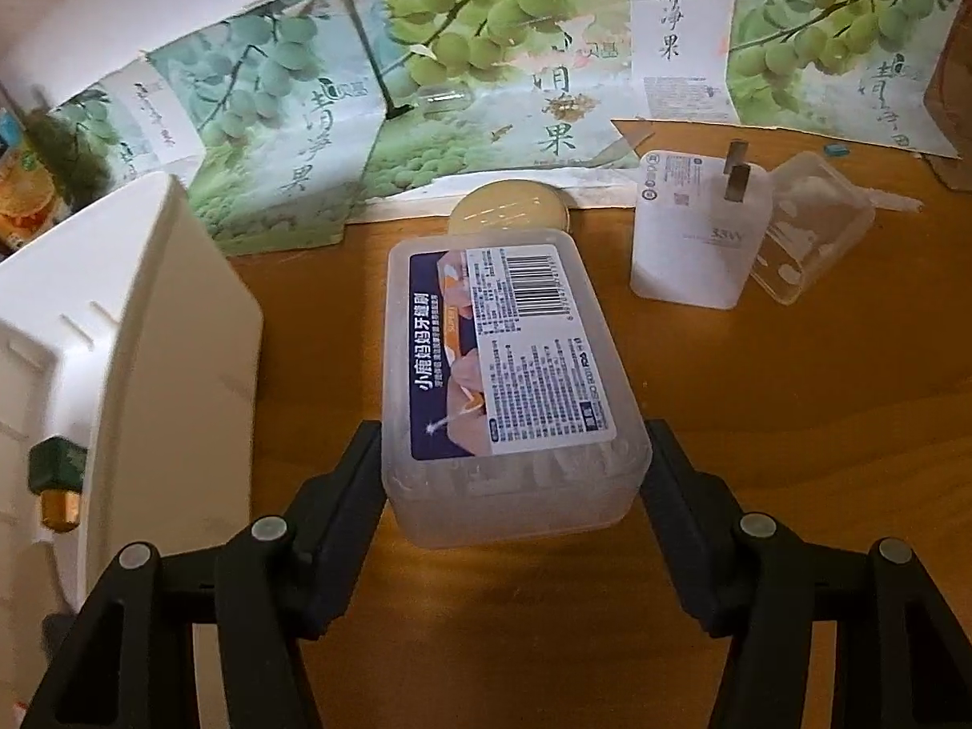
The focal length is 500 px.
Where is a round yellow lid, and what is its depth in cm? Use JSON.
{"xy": [512, 209], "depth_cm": 22.5}
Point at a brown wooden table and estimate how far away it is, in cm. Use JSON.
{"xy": [867, 456], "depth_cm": 15.5}
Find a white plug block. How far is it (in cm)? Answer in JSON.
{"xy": [696, 235], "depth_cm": 16.7}
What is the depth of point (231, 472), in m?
0.170
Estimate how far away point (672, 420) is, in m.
0.179
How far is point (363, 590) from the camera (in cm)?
15.8
